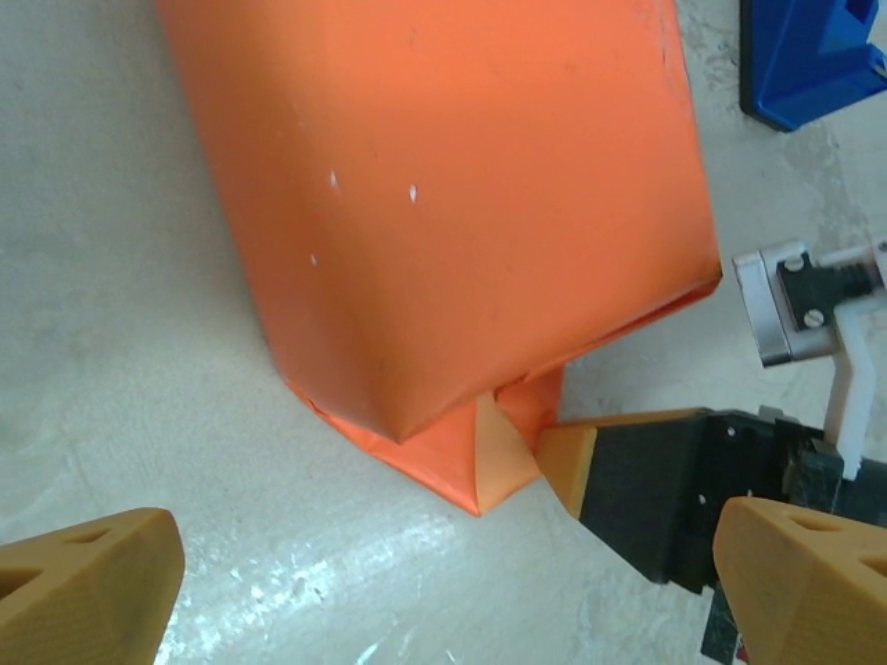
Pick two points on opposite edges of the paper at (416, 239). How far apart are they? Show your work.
Physical size ≈ 15.5 cm
Edge pixels: (245, 270), (708, 188)
Apparent size = √((708 - 245)² + (270 - 188)²) = 470 px
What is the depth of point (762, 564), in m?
0.081
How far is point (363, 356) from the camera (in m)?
0.123
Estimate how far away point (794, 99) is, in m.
0.330
